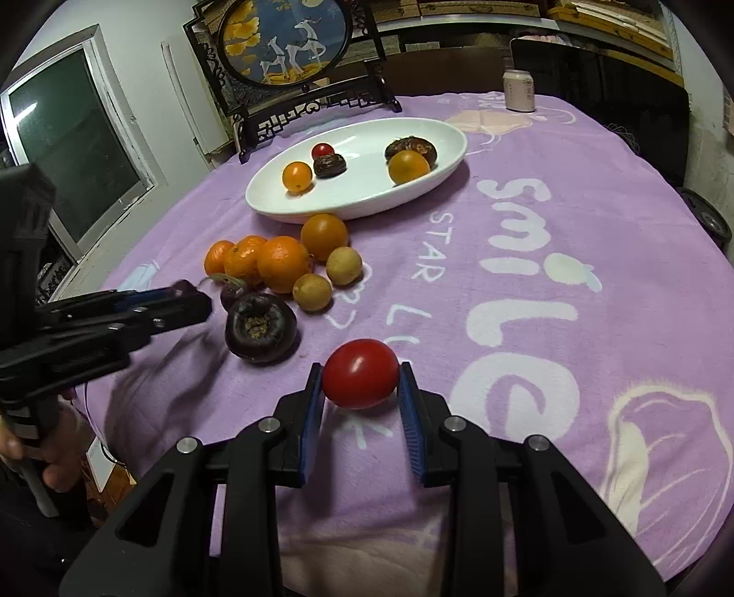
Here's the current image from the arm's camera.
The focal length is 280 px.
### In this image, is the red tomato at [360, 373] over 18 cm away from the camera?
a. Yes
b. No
b.

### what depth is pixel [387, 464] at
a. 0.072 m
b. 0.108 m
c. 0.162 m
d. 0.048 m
b.

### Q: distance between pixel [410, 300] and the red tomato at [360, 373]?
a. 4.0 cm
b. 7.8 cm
b.

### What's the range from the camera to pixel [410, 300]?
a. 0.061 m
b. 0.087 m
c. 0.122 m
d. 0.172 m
d.

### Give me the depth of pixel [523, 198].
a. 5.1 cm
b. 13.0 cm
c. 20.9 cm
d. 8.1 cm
c.

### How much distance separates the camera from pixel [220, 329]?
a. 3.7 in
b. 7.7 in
b.

